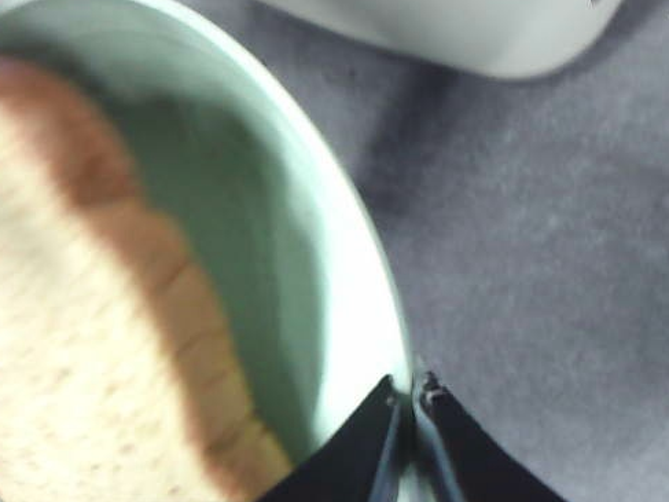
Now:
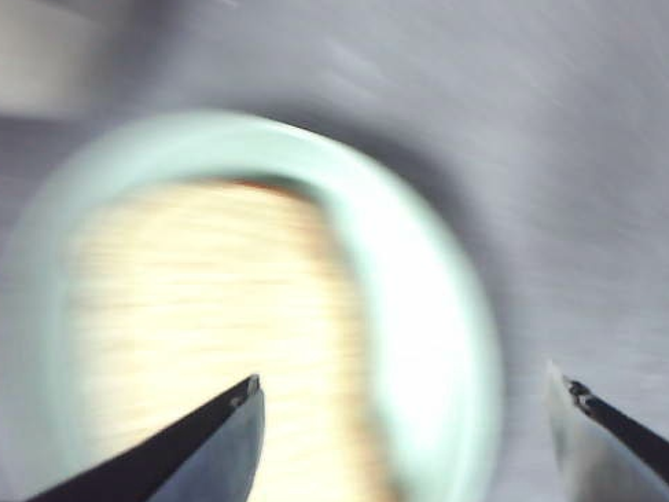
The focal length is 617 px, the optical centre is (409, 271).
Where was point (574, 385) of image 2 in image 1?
on the gripper
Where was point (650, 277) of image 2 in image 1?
out of view
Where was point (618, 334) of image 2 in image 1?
out of view
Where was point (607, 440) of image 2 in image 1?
on the gripper
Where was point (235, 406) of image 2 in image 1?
on the gripper
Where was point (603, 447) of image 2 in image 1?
on the gripper
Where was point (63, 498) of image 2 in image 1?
on the gripper
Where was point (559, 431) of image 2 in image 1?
on the gripper
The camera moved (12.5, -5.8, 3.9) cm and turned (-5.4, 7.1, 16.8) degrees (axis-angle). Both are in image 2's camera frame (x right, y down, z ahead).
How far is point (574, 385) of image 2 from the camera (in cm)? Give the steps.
In image 1: it moves with the camera, so can't triangulate
Depth ≈ 12.5 cm
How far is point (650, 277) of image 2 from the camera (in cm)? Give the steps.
In image 1: out of view, so can't triangulate
Depth ≈ 22.0 cm
